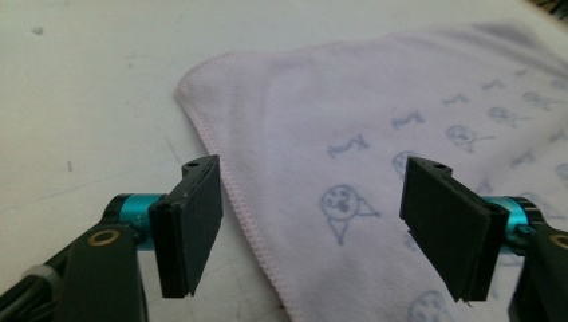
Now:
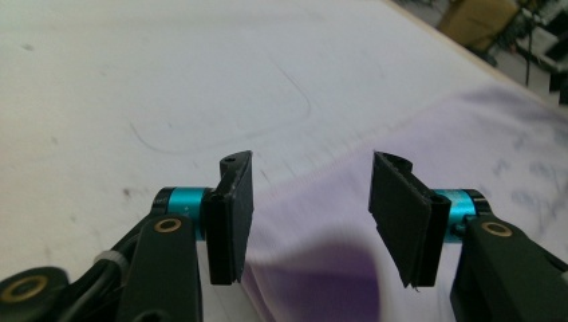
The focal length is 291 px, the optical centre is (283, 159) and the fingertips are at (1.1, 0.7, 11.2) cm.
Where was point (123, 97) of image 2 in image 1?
[155, 99]
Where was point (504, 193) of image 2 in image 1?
out of view
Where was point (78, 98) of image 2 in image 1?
[98, 102]
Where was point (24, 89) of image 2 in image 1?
[32, 89]
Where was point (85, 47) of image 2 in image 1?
[107, 30]
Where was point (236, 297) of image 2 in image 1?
out of view
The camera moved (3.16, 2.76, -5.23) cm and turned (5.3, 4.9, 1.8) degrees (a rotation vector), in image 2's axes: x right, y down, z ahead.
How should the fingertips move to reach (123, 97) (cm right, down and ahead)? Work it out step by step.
In image 1: (155, 99)
Lens distortion: small
With the camera's turn undone = (155, 99) rotated by (-5.3, -4.9, -1.8) degrees = (125, 129)
Shift in y = 129 − 97 = 32 px
Pixels from centre = 129 − 159 = -30 px
Depth = (focal length × move down − pixels from centre × move ahead) / shift = (291 × 2.76 − (-30) × (-5.23)) / 32 = (803.16 − 156.9) / 32 = 646.26 / 32 = 20.2 cm
Right of the camera = (x − centre x) × depth / focal length = (123 − 283) × 20.2 / 291 = -11.1 cm
Down from the camera = (y − centre y) × depth / focal length = (97 − 159) × 20.2 / 291 = -4.3 cm
Offset = (right, down, depth) − fingertips = (-11.1, -4.3, 20.2) − (1.1, 0.7, 11.2) = (-12.2, -5.0, 9.0) cm
Between the fingers? no
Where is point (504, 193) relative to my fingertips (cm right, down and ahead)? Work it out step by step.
In image 1: out of view, so can't triangulate
Depth ≈ 24.6 cm
Right of the camera ≈ 18.9 cm
Down from the camera ≈ 2.9 cm
Offset = (right, down, depth) − fingertips = (18.9, 2.9, 24.6) − (1.1, 0.7, 11.2) = (17.8, 2.2, 13.4) cm
Between the fingers? no
